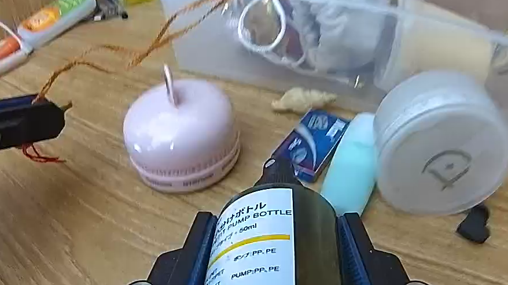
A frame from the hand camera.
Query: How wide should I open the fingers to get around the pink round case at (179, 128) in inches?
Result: approx. 2.4 in
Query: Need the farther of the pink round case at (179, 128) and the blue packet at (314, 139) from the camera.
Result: the blue packet
